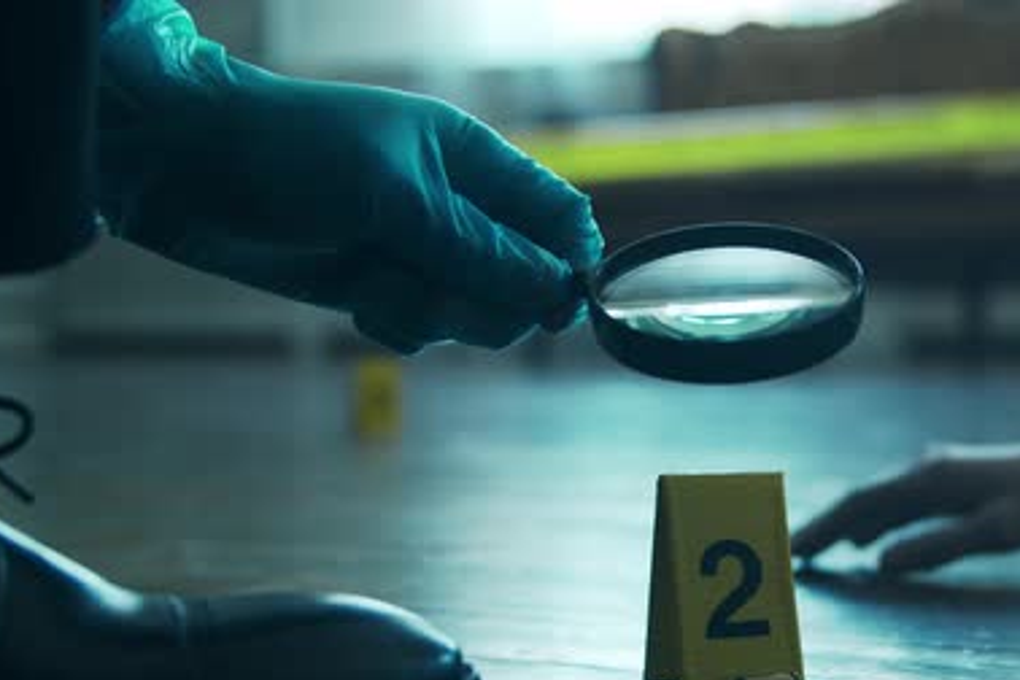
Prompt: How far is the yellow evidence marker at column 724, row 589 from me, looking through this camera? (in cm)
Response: About 83.2 cm.

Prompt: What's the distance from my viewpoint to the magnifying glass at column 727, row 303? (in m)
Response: Looks like 0.839 m.

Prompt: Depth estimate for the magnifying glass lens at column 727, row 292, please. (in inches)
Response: Estimated at 33.4 in.

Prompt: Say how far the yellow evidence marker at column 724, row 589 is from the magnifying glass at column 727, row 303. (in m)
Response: About 0.090 m.

